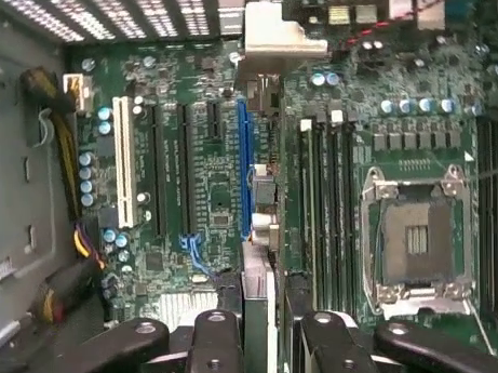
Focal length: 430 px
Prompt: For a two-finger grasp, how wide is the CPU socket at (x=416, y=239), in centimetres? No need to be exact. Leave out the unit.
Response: 8

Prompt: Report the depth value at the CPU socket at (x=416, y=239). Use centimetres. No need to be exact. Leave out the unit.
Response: 29

